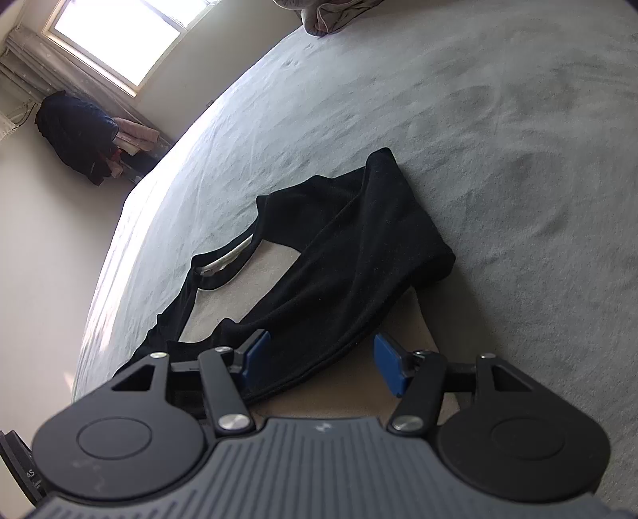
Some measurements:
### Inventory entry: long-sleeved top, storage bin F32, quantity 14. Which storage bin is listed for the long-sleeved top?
Bin F32

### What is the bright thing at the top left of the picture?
It is a window letting in daylight.

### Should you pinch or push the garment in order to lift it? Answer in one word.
Pinch

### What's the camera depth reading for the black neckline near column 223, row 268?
36.1 cm

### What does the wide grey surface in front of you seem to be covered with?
Soft fabric

